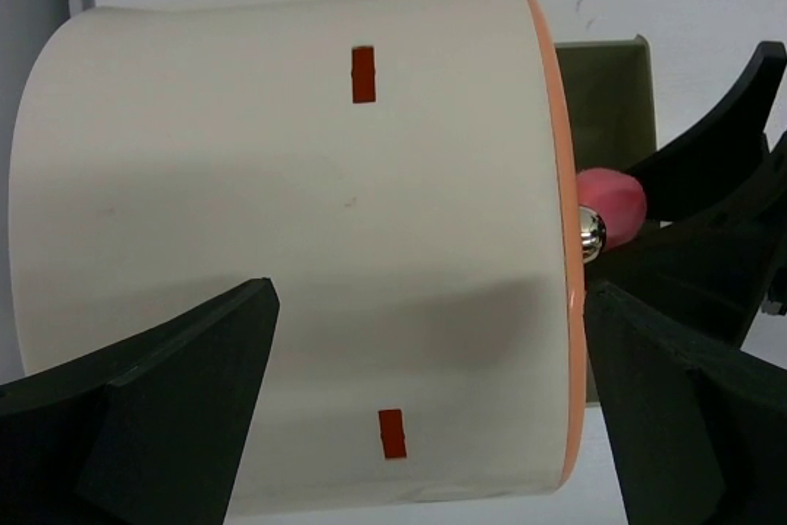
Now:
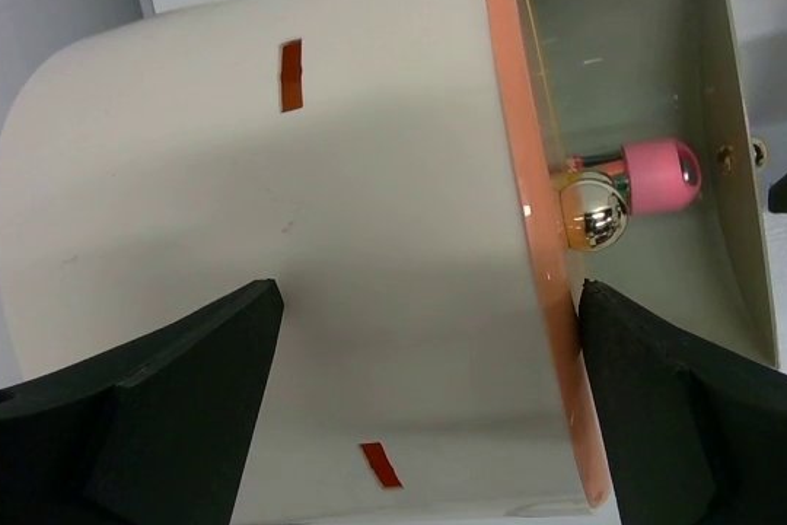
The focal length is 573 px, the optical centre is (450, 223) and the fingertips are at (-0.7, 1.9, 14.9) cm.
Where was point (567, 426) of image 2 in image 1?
[567, 413]
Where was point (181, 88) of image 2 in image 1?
[253, 69]
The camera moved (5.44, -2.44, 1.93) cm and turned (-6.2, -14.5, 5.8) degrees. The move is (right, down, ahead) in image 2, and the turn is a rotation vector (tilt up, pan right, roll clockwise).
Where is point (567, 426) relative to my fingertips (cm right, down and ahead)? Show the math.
Same point in image 1: (567, 413)
Lens distortion: small
With the camera's turn undone = (567, 413) rotated by (6.2, 14.5, -5.8) degrees = (741, 339)
Disparity in x = 741 − 567 = 174 px
Pixels from centre = 741 − 450 = 291 px
Depth = (focal length × move right − pixels from centre × move ahead) ÷ disparity = (573 × 5.44 − 291 × 1.93) ÷ 174 = (3117.12 − 561.63) ÷ 174 = 2555.49 ÷ 174 = 14.7 cm
Right of the camera = (x − centre x) × depth ÷ focal length = (567 − 450) × 14.7 ÷ 573 = 3.0 cm
Down from the camera = (y − centre y) × depth ÷ focal length = (426 − 223) × 14.7 ÷ 573 = 5.2 cm
From the fingertips = (right, down, depth) − fingertips = (3.0, 5.2, 14.7) − (-0.7, 1.9, 14.9) = (3.7, 3.3, -0.2) cm
Would closing now pinch that exact spot? no
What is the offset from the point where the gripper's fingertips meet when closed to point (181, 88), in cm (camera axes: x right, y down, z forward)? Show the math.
Same point in image 1: (253, 69)
Lens distortion: small
With the camera's turn undone = (253, 69) rotated by (6.2, 14.5, -5.8) degrees = (384, 24)
Disparity in x = 384 − 181 = 203 px
Pixels from centre = 384 − 450 = -66 px
Depth = (focal length × move right − pixels from centre × move ahead) ÷ disparity = (573 × 5.44 − (-66) × 1.93) ÷ 203 = (3117.12 − (-127.38)) ÷ 203 = 3244.5 ÷ 203 = 16.0 cm
Right of the camera = (x − centre x) × depth ÷ focal length = (181 − 450) × 16.0 ÷ 573 = -7.5 cm
Down from the camera = (y − centre y) × depth ÷ focal length = (88 − 223) × 16.0 ÷ 573 = -3.8 cm
From the fingertips = (right, down, depth) − fingertips = (-7.5, -3.8, 16.0) − (-0.7, 1.9, 14.9) = (-6.8, -5.7, 1.1) cm
Would closing now pinch that exact spot? no
